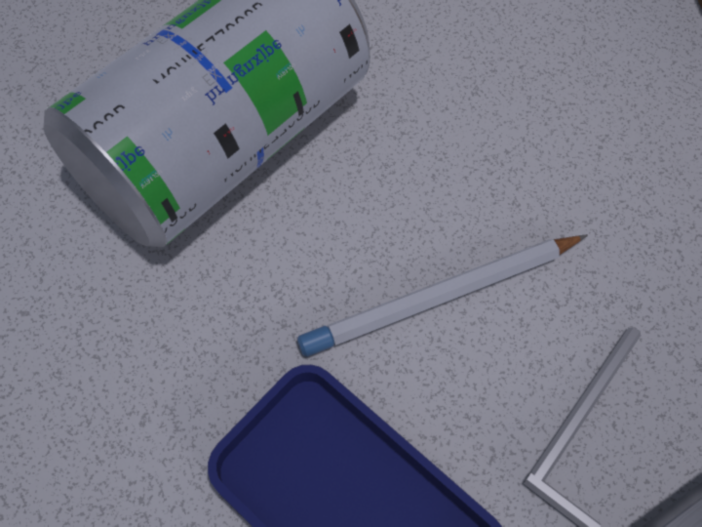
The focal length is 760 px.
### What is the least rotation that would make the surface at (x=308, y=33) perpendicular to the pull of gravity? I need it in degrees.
41

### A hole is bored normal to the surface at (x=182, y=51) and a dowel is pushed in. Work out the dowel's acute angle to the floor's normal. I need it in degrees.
1

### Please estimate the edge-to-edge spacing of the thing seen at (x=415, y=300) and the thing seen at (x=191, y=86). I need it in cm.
6.0

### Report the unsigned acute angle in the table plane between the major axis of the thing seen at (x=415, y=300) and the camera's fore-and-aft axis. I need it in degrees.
64

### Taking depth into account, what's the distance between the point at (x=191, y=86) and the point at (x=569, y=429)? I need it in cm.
18.7

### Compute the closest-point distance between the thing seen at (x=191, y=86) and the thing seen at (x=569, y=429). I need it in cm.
15.1

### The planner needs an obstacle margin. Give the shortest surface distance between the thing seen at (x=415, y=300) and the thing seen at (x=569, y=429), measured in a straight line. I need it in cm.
3.9

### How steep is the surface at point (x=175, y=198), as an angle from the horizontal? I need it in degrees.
71

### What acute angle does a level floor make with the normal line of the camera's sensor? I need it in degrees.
64

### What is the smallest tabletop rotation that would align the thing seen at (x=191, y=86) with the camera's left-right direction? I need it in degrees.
47

